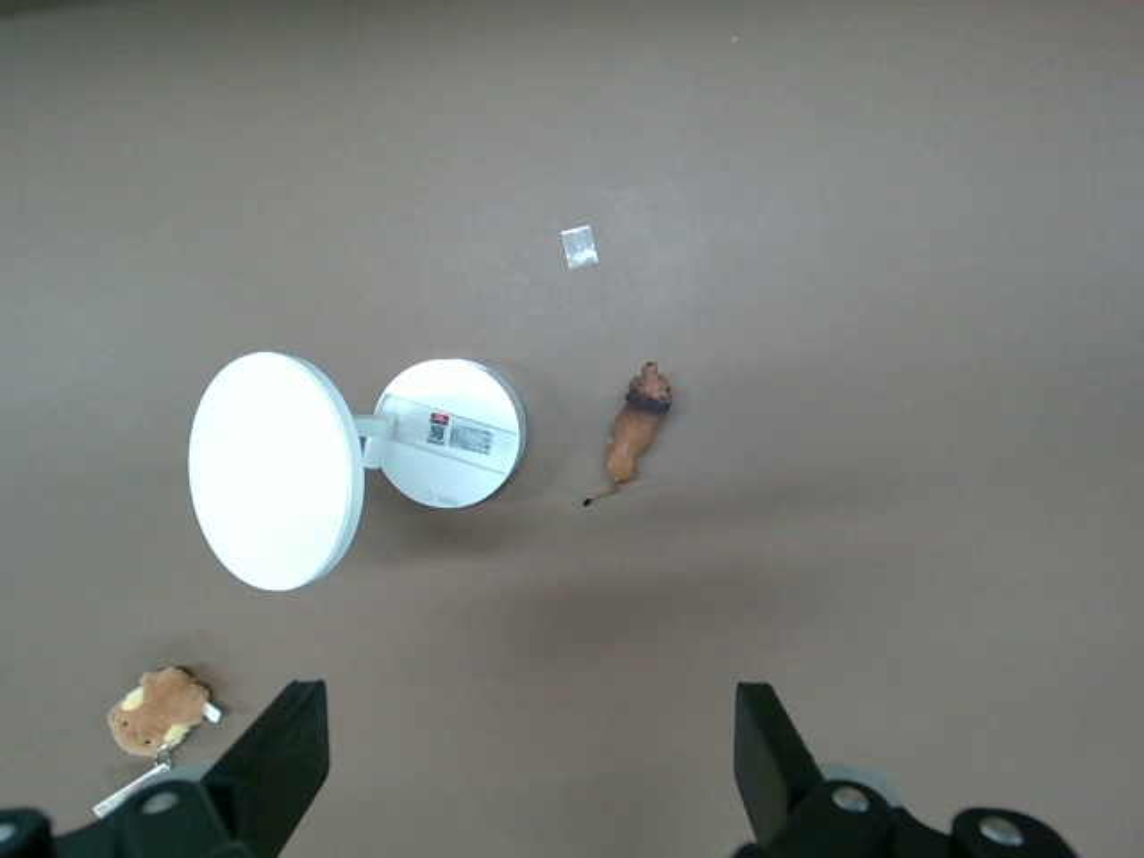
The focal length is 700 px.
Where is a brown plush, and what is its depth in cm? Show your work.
Pixel: (152, 719)
Edge pixels: (122, 748), (191, 678)
Size in pixels = sqrt((191 - 122)^2 + (748 - 678)^2) = 98 px
Actual size ≈ 8.2 cm
Depth = focal length * actual size / size in pixels = 700 * 8.2 / 98 = 58.6 cm
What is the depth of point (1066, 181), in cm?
51.5
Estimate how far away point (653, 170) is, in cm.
53.8
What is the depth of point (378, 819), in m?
0.621
